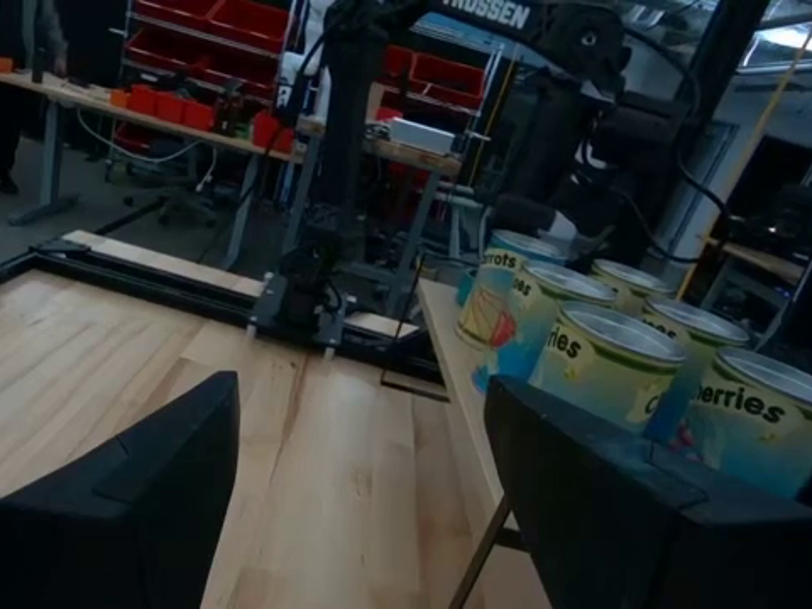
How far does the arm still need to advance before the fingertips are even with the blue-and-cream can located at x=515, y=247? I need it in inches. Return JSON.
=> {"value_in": 15.5}
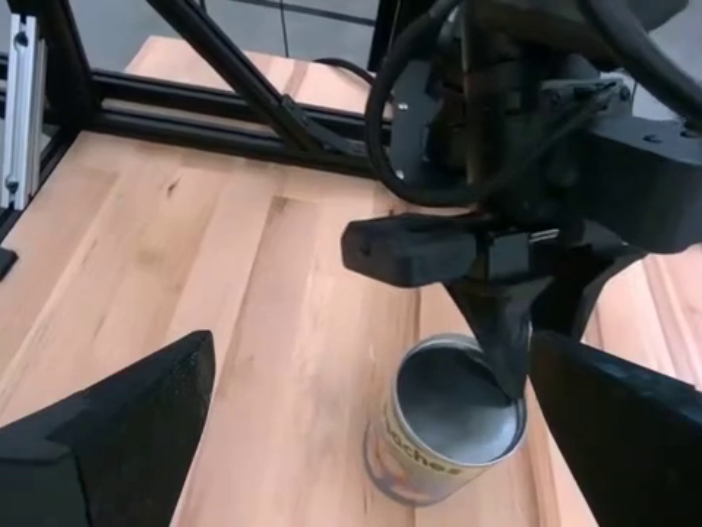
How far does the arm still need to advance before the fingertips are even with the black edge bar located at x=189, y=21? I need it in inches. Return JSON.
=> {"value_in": 12.2}
